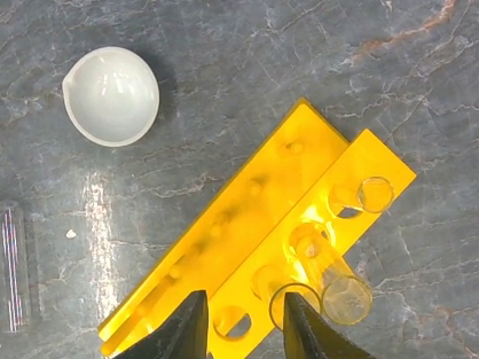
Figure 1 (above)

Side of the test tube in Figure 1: left.
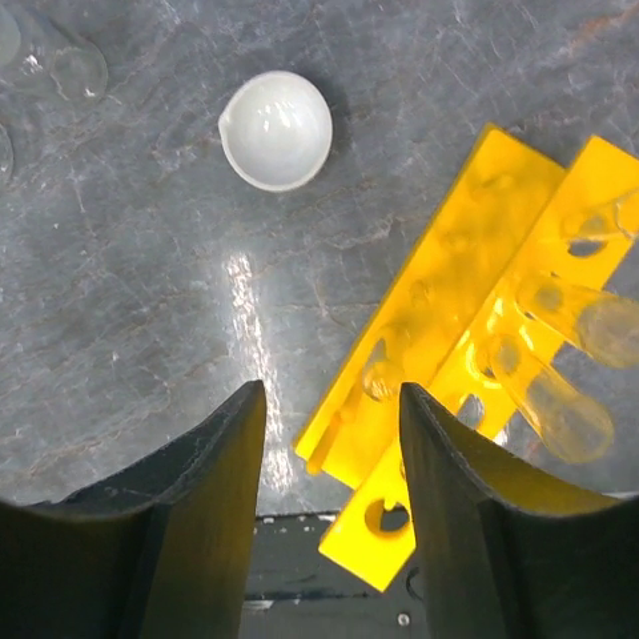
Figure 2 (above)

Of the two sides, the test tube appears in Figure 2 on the right.
